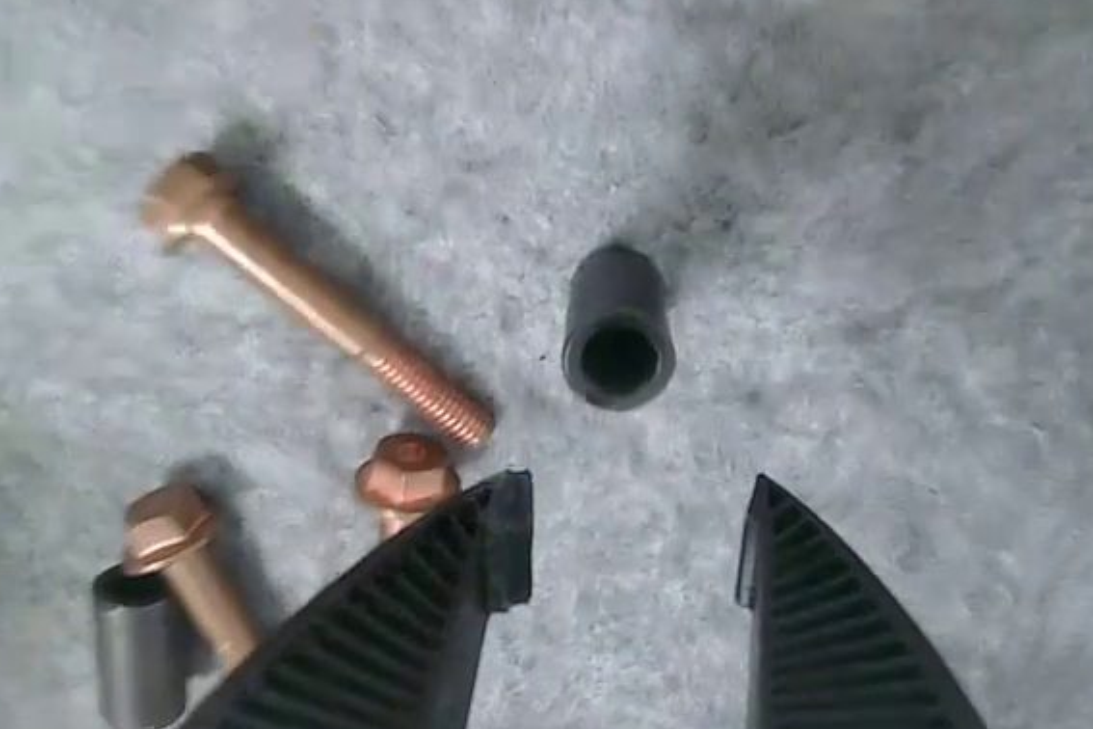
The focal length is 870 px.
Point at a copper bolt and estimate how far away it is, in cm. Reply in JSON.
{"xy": [168, 521], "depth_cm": 17.1}
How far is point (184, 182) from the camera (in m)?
0.148
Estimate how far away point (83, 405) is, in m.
0.178
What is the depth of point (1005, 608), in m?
0.193
